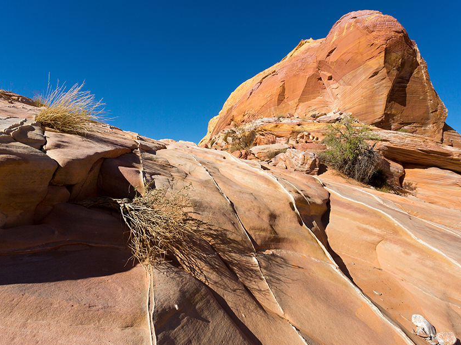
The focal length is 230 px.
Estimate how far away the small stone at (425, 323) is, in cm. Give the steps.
Opposite edges: (412, 315), (436, 333)
Real size: about 32.1 cm
Size in the image = sqrt((436 - 412)^2 + (333 - 315)^2) = 30 px
Distance from the camera = focal length * real size / size in the image = 230 * 32.1 / 30 = 246.1 cm
